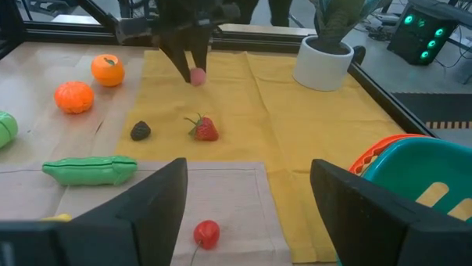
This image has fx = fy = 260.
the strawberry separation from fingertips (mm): 240
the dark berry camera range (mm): 343
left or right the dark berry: left
